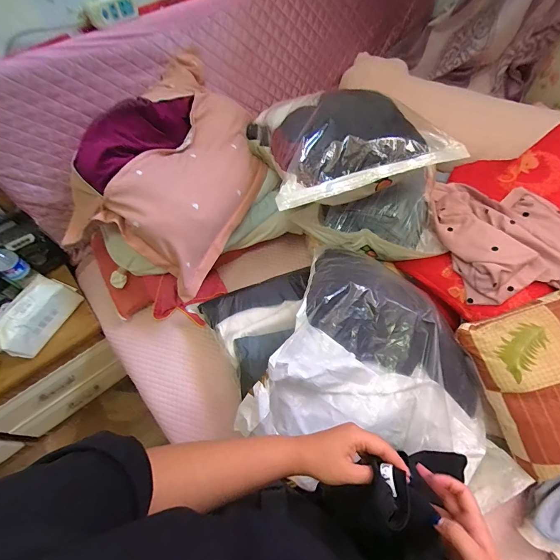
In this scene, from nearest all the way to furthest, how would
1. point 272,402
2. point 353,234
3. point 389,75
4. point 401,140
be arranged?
1. point 272,402
2. point 401,140
3. point 353,234
4. point 389,75

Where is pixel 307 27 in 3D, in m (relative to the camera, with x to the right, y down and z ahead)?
(0.091, -0.835, 1.052)

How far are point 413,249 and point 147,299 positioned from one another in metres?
0.770

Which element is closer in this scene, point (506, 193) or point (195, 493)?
point (195, 493)

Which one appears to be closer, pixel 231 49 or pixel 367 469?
pixel 367 469

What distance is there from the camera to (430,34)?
3.848 feet

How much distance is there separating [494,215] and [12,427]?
5.056 ft

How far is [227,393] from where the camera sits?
0.787 meters

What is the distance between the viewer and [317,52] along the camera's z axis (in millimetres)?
1124

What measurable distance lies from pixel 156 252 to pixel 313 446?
59.0 centimetres

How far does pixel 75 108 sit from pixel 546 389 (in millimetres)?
1212

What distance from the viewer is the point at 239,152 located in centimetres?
89.2

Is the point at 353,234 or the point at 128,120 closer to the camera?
the point at 128,120

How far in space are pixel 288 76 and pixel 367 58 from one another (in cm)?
35.8

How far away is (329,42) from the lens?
3.710 ft

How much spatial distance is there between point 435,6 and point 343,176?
1161mm

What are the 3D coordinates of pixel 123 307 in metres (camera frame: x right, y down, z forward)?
(-0.454, 0.081, 0.927)

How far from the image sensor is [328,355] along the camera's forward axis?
2.077 feet

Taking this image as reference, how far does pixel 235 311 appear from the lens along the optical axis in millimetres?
822

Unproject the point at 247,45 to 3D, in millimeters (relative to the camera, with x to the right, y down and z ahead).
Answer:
(-98, -722, 982)

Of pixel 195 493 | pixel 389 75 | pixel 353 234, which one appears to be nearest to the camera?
pixel 195 493

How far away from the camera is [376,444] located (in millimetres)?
363

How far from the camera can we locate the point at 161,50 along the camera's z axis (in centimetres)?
84.0
